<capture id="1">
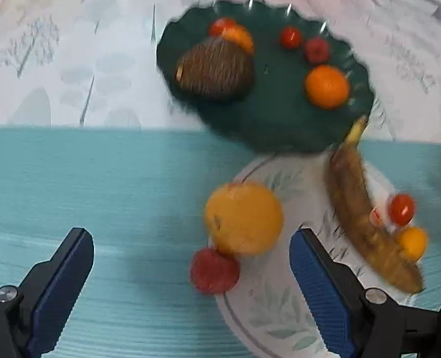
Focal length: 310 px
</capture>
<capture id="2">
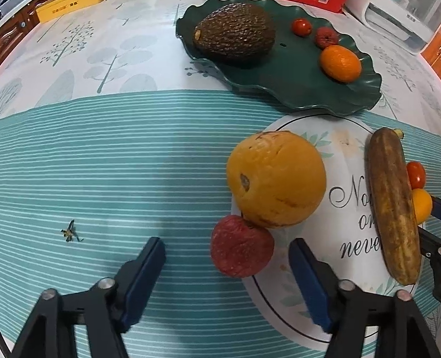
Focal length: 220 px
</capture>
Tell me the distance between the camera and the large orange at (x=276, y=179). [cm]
9 cm
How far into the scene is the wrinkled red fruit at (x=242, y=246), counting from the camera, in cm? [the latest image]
10 cm
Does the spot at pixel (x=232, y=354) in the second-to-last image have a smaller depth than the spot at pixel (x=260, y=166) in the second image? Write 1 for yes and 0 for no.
0
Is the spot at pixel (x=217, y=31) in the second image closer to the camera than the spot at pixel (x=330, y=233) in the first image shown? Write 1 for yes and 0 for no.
1
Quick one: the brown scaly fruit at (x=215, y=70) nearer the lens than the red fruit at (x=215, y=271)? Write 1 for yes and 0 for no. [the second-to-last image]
0
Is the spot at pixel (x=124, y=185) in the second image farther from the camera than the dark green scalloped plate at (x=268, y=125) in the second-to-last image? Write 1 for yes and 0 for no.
0
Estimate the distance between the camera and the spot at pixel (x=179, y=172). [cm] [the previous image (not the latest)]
25 cm
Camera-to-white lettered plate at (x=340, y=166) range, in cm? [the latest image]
16 cm
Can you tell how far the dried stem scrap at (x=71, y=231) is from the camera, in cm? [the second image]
12 cm
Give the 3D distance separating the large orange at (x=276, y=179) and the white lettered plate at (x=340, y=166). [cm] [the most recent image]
10 cm
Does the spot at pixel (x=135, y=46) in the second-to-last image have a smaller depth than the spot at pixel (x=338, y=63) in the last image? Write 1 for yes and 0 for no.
0
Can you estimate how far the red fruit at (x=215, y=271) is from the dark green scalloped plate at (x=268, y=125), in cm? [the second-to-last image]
15 cm
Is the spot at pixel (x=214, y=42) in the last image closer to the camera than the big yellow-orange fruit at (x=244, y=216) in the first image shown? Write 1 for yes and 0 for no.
1
